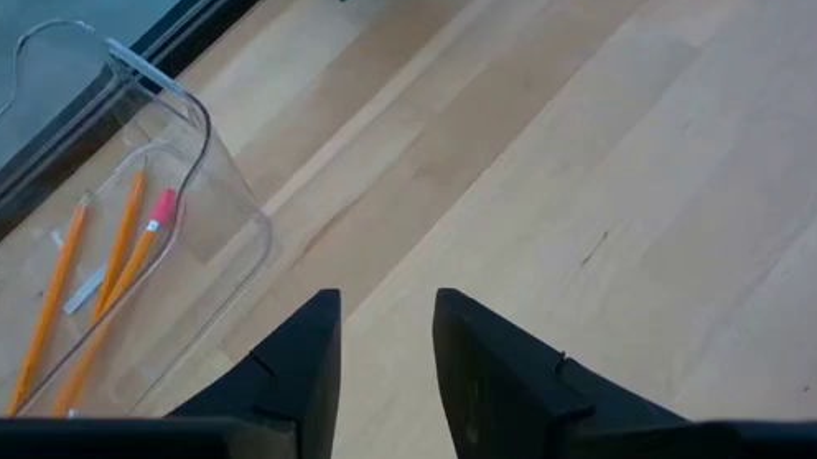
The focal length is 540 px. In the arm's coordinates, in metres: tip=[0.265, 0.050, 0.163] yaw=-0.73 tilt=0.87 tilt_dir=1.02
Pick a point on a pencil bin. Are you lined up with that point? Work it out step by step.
Pencil bin: pixel (193, 134)
Spot straight below the gripper: (433, 439)
Gap right in the picture ≈ -0.155 m
Gap up in the picture ≈ 0.213 m
Picture right, in the arm's axes = (cos(yaw), sin(yaw)) = (cos(-0.73), sin(-0.73)) = (0.745, -0.667)
Picture up, in the arm's axes = (-sin(yaw), cos(yaw)) = (0.667, 0.745)
Move = gap right · picture right + gap up · picture up = -0.155 · (0.745, -0.667) + 0.213 · (0.667, 0.745) = (0.027, 0.262) m
New position = tip + move = (0.265, 0.050) + (0.027, 0.262) = (0.292, 0.312) m
Distance to move = √(0.027² + 0.262²) = 0.263 m
Lined up (within 0.02 m)? 0.263 ≥ 0.02, so no
